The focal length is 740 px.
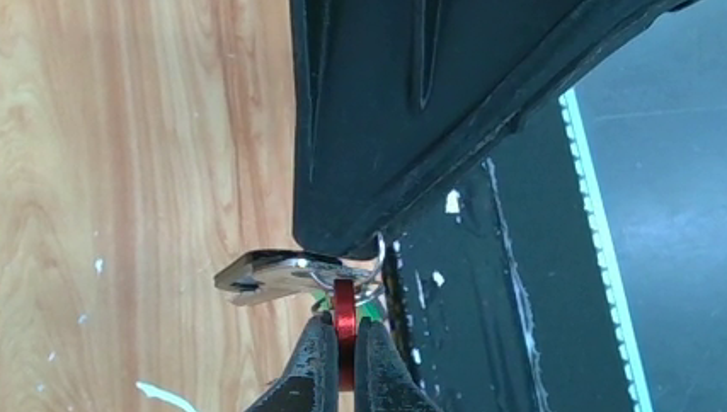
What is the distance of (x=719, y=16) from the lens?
498mm

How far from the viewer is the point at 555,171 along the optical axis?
1.392ft

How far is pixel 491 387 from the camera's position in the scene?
0.374 meters

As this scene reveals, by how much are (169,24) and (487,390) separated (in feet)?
0.829

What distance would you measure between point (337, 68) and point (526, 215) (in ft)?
0.955

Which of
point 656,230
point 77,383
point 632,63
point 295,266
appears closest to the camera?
point 295,266

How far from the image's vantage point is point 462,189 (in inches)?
16.00

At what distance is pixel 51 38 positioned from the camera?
37.3 cm

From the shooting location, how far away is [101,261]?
1.131 feet

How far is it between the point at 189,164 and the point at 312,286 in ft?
0.747

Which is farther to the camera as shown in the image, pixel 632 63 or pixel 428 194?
pixel 632 63

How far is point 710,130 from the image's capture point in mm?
465

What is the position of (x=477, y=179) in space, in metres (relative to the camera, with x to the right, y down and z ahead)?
(0.063, -0.014, 0.410)

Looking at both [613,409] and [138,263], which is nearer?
[138,263]

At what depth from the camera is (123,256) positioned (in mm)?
348

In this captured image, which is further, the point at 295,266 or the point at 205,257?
the point at 205,257

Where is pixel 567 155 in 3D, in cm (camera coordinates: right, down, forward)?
(11.8, -2.9, 43.0)

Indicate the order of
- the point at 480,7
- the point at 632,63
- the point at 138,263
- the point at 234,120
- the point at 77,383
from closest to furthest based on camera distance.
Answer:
the point at 480,7, the point at 77,383, the point at 138,263, the point at 234,120, the point at 632,63

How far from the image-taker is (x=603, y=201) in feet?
1.400

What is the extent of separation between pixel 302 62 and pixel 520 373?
285 millimetres

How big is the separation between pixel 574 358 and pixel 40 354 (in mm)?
266

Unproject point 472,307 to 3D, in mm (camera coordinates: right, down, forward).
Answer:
(57, 54, 386)

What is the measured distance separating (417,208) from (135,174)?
252 mm
